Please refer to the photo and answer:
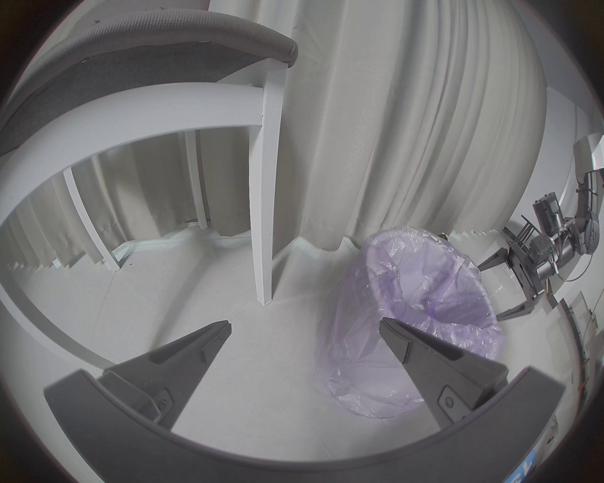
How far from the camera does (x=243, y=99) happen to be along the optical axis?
0.110 meters

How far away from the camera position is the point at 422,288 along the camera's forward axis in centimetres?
27.2

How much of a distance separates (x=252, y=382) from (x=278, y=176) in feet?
1.368

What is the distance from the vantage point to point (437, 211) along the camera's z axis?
645mm

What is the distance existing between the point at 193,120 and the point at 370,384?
31.2cm

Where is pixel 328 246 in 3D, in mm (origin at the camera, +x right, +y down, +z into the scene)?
(90, 12, 519)

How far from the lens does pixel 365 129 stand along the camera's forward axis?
30.4 centimetres

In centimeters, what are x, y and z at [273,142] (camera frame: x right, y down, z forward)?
(-3.0, -11.1, 16.3)

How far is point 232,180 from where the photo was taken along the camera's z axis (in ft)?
1.270

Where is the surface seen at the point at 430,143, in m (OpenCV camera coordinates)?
(0.364, -0.278, 0.337)

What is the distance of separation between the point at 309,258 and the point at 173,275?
410mm

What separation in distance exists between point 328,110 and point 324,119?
2.2 centimetres

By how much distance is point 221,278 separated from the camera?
1.344ft

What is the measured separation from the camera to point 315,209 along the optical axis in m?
0.471

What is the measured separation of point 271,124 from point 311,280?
15.38 inches

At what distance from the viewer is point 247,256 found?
1.589 feet

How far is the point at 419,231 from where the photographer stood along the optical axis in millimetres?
259

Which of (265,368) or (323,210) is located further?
(323,210)

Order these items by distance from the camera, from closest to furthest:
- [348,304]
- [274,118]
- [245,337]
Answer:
[274,118], [348,304], [245,337]

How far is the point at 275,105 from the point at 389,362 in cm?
28.4

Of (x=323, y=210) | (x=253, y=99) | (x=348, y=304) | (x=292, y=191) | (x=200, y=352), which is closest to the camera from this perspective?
(x=200, y=352)

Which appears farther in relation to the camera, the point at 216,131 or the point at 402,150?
the point at 402,150

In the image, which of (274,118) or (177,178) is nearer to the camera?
(274,118)
